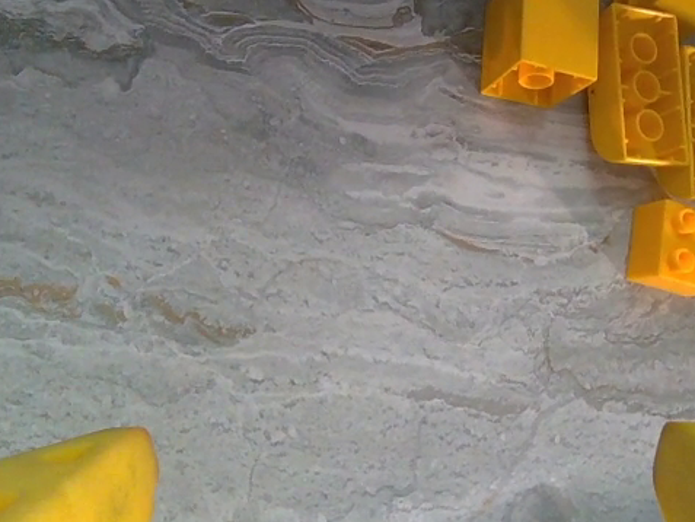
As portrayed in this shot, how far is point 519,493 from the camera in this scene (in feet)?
0.68

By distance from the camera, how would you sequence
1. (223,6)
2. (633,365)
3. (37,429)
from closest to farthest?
(37,429) < (223,6) < (633,365)

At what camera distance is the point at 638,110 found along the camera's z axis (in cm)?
21.5

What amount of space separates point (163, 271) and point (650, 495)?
0.20 metres

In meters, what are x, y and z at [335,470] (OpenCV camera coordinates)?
(-0.004, 0.069, 0.193)

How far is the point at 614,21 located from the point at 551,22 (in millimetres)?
39

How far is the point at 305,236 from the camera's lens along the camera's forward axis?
0.650 ft

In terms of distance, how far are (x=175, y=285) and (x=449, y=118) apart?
0.379 feet

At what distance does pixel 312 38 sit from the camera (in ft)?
0.68

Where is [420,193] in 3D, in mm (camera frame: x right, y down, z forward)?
(27, -25, 209)

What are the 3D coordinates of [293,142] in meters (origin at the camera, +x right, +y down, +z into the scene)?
(-0.018, -0.041, 0.200)

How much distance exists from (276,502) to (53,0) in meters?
0.18

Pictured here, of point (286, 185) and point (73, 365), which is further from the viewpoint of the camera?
point (286, 185)

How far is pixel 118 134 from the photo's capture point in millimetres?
188

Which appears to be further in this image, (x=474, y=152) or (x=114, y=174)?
(x=474, y=152)

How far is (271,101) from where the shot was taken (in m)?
0.20

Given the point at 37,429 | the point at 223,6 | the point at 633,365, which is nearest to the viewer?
the point at 37,429

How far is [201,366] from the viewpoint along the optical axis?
186 mm

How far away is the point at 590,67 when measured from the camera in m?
0.20

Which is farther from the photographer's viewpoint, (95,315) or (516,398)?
(516,398)

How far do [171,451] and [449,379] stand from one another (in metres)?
0.10

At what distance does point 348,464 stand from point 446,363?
4.8 centimetres

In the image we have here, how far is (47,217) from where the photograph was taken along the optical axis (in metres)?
0.18
